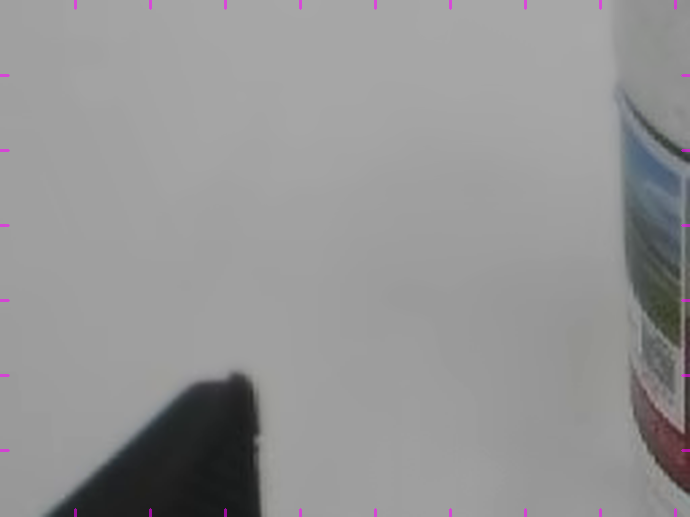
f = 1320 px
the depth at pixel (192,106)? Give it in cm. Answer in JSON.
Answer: {"value_cm": 40.5}
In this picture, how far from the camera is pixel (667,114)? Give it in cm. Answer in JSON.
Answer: {"value_cm": 18.5}
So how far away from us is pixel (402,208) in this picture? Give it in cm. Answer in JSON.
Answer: {"value_cm": 36.0}
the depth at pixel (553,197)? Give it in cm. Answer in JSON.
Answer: {"value_cm": 35.3}
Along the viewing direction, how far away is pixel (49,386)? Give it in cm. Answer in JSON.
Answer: {"value_cm": 34.2}
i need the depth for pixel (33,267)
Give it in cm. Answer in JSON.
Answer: {"value_cm": 37.0}
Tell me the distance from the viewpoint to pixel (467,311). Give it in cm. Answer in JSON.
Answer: {"value_cm": 33.3}
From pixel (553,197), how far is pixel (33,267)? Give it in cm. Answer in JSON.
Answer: {"value_cm": 13.9}
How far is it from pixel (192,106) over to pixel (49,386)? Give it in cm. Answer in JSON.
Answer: {"value_cm": 10.2}
